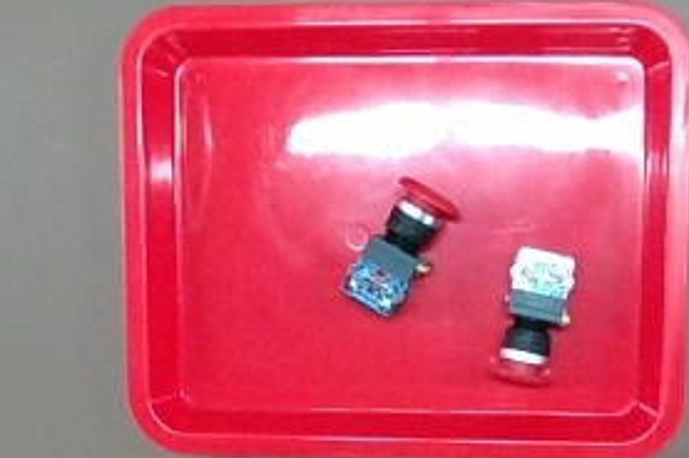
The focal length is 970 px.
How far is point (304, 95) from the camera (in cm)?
58.5
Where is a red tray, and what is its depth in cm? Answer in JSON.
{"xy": [272, 120], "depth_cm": 58.8}
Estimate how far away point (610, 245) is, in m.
0.583
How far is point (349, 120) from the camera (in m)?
0.585
